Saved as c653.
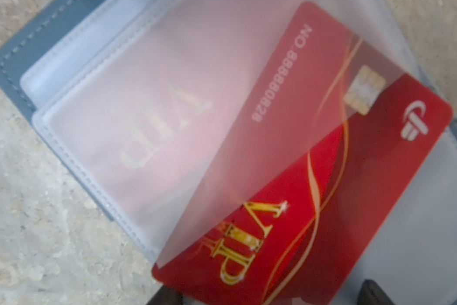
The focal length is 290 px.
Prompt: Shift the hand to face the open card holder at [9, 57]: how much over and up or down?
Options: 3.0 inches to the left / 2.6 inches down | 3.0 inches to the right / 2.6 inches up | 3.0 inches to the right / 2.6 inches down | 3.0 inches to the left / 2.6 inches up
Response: 3.0 inches to the left / 2.6 inches up

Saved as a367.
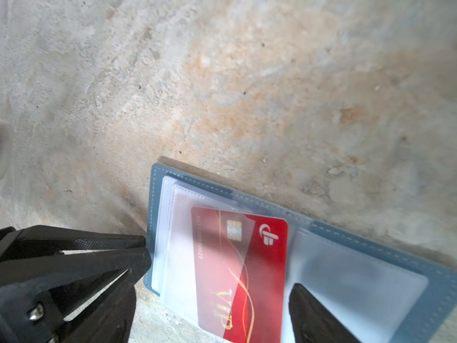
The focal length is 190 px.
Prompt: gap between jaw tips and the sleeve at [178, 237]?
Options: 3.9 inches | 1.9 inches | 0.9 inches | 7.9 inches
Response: 1.9 inches

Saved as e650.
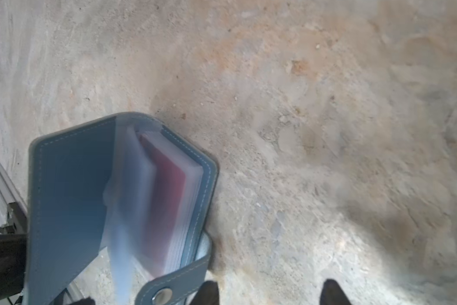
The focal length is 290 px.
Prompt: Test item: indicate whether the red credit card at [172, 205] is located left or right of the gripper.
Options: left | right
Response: left

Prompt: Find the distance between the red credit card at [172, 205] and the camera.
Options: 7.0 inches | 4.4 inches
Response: 7.0 inches

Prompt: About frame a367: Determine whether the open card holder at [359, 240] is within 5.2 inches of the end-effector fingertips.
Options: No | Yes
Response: Yes

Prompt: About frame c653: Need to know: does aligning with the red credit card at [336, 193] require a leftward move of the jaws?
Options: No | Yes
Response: No

